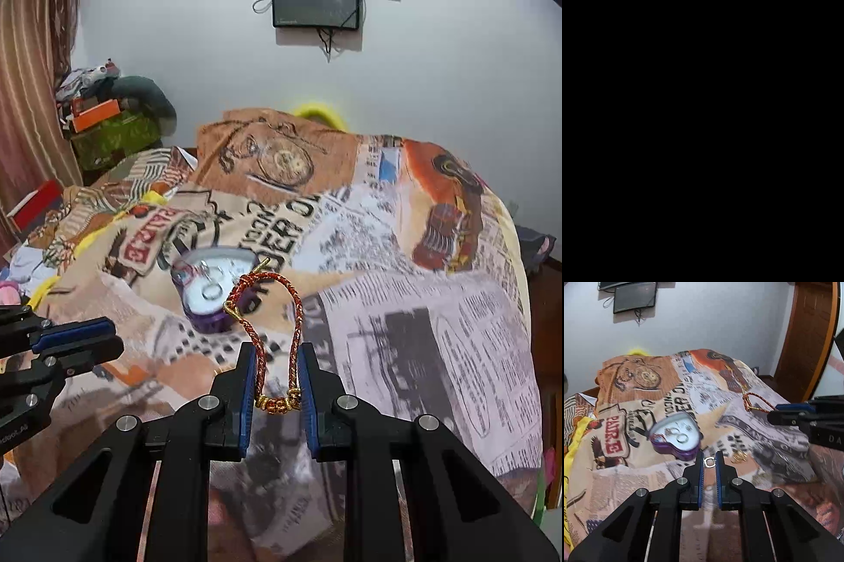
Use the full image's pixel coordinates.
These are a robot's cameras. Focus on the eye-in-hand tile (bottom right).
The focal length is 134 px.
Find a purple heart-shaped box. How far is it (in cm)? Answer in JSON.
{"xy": [675, 437], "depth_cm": 24.6}
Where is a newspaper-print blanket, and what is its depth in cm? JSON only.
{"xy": [753, 423], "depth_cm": 27.6}
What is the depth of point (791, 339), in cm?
145.5
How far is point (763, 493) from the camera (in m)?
0.068
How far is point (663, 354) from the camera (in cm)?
119.5
